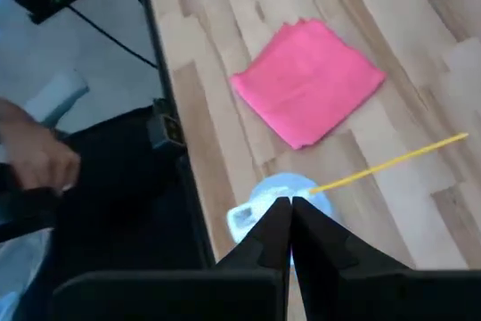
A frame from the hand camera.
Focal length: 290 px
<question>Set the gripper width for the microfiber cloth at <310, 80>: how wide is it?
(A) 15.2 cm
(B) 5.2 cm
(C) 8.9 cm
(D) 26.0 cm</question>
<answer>(A)</answer>
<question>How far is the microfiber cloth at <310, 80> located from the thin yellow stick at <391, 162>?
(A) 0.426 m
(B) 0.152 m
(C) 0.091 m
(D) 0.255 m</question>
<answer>(B)</answer>
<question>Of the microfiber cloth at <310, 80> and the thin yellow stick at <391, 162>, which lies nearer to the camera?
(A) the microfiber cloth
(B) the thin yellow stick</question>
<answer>(B)</answer>
